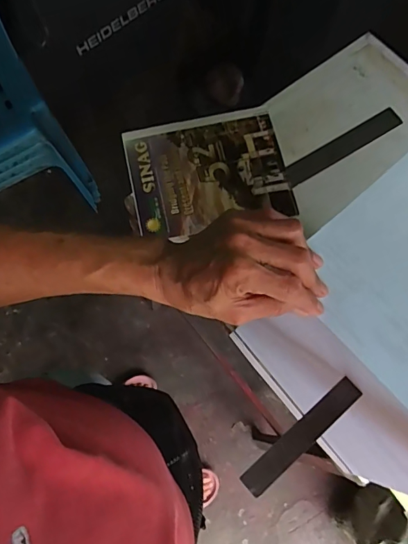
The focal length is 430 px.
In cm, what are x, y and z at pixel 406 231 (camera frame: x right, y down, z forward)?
(17.7, -3.4, 39.5)

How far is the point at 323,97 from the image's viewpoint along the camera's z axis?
87.1cm

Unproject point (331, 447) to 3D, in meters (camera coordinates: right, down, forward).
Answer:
(0.193, 0.273, 0.654)

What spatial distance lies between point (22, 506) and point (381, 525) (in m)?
1.21

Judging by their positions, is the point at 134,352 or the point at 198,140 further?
the point at 134,352

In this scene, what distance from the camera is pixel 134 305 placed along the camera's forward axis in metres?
1.50

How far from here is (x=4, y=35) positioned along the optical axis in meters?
1.12

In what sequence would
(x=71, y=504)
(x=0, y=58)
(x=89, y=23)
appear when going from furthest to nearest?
(x=89, y=23) → (x=0, y=58) → (x=71, y=504)

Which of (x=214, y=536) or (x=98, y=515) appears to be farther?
(x=214, y=536)

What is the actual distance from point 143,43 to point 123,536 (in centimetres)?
180.5

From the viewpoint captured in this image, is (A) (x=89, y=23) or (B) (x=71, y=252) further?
(A) (x=89, y=23)

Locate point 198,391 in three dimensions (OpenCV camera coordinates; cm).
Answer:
(-2.4, 41.5, 143.7)

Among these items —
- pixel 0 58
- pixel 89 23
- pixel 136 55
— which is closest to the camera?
pixel 0 58

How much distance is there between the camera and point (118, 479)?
30.0 cm

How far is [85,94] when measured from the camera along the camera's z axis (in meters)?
1.76

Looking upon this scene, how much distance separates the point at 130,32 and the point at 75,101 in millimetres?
339

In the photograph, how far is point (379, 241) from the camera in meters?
0.39

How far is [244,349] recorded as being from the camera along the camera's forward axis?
71.2 cm

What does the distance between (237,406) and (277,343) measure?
0.79 m

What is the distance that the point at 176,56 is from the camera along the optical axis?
1.78 m

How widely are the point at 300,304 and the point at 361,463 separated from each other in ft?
1.26

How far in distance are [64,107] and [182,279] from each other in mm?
1629

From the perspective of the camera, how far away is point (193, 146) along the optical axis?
0.82 meters
